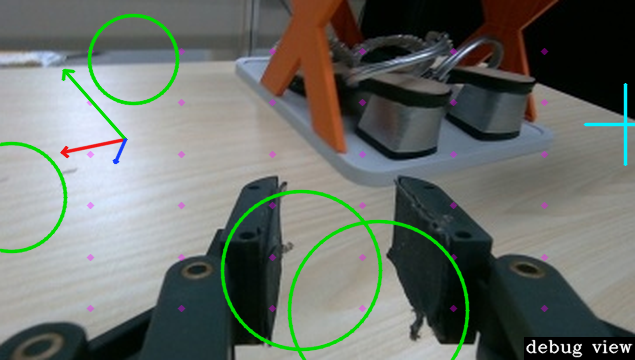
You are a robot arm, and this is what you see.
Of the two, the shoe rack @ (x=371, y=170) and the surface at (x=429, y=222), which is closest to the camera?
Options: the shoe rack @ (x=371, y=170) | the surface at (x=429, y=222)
the surface at (x=429, y=222)
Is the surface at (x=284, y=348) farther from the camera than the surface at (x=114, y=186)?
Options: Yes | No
No
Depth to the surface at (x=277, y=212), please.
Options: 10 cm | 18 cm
10 cm
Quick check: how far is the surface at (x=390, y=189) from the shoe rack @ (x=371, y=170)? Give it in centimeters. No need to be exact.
2 cm
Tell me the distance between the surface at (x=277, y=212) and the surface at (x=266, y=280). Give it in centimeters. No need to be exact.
2 cm
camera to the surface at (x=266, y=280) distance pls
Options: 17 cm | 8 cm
8 cm
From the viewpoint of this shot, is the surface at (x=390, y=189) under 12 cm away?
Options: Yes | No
No
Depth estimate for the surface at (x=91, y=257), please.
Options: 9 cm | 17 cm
17 cm
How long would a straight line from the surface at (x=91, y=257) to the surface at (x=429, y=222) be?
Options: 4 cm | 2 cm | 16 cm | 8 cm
16 cm
